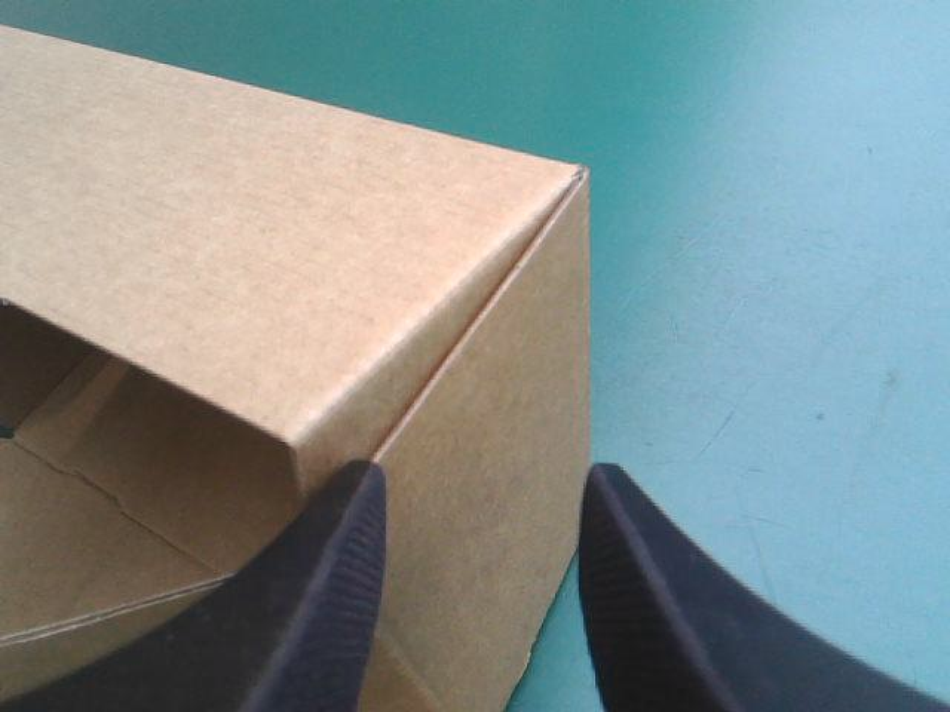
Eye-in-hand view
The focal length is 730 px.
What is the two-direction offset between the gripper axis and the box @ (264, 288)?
left by 0.041 m; up by 0.030 m

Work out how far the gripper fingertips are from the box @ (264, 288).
0.059 m

